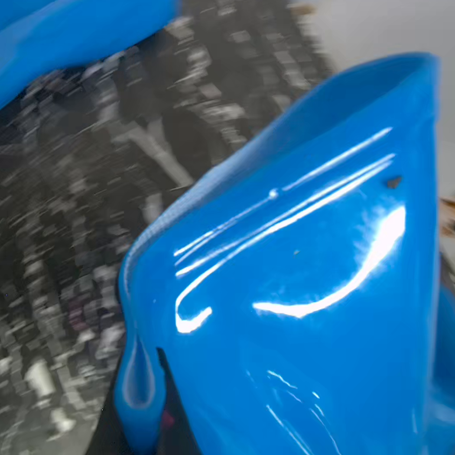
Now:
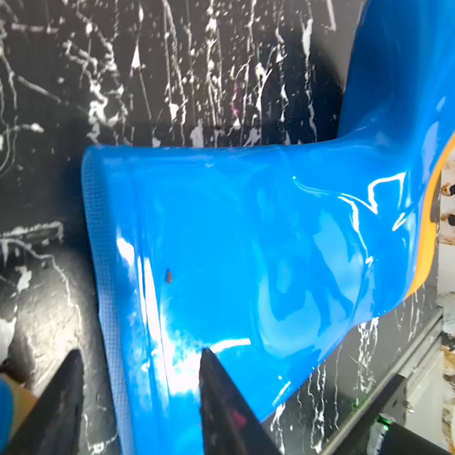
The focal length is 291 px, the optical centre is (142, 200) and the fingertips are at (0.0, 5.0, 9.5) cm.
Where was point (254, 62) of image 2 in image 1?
[91, 270]
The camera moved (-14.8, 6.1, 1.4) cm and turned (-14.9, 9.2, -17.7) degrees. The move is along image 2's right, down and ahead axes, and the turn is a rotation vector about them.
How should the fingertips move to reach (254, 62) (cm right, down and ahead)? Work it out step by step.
Match in image 1: (91, 270)
Lens distortion: small
With the camera's turn undone = (91, 270) rotated by (14.9, -9.2, 17.7) degrees = (35, 169)
Parallax in x = 35 - 254 = -219 px
Pixels from centre = 35 - 142 = -107 px
Depth = (focal length * move right - pixels from centre * move ahead) / parallax = (291 * (-14.8) - (-107) * 1.4) / (-219) = (-4306.8 - (-149.8)) / (-219) = -4157 / (-219) = 19.0 cm
Right of the camera ~ 7.3 cm
Down from the camera ~ -8.5 cm
Offset = (right, down, depth) - fingertips = (7.3, -8.5, 19.0) - (0.0, 5.0, 9.5) = (7.3, -13.5, 9.5) cm
Is that point where the fingertips would close? no
